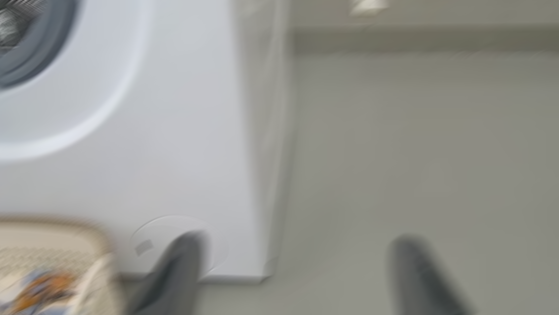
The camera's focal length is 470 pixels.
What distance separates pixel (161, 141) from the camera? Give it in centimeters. 48.1 centimeters
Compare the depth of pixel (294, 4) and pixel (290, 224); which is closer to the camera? pixel (290, 224)
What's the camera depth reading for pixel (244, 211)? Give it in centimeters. 52.9 centimeters
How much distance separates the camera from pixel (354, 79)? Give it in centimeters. 106.2 centimeters
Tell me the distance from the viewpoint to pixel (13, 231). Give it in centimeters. 56.3 centimeters
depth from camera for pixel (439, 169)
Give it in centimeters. 78.5 centimeters
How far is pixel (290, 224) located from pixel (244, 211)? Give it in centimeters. 18.7 centimeters
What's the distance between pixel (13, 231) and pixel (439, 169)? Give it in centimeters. 62.4 centimeters
